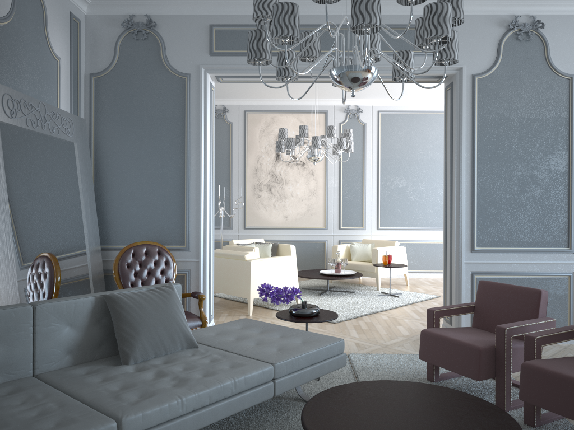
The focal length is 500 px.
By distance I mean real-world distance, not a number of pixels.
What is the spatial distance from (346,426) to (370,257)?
5145mm

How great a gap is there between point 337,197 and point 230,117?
6.78 ft

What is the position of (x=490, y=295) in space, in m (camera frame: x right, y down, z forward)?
(1.30, 0.57, 3.18)

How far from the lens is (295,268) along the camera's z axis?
5.48m

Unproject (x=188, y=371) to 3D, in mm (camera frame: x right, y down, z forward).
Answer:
(-441, 737, 2214)

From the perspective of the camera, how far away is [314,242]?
7.68 metres

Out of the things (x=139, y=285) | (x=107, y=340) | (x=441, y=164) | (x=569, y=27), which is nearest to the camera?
(x=107, y=340)

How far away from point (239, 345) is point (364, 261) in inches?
184

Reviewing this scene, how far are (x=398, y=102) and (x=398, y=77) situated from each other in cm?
522

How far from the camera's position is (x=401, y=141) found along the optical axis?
766 centimetres

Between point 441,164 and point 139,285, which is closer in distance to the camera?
point 139,285

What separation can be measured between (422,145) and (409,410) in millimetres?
6031

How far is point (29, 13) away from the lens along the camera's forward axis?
10.5 feet

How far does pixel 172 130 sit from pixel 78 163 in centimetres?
77

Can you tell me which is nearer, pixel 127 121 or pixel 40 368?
pixel 40 368

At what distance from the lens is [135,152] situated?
4.05 metres

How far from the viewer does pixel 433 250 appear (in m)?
7.66

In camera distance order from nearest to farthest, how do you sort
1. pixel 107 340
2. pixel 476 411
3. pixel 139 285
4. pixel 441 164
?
pixel 476 411
pixel 107 340
pixel 139 285
pixel 441 164

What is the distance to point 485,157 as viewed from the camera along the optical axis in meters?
4.02

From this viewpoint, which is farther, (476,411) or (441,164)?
(441,164)

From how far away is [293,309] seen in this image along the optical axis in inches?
127

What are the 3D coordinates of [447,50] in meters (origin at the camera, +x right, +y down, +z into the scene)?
(0.74, -0.72, 2.28)

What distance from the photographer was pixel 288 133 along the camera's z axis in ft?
25.2
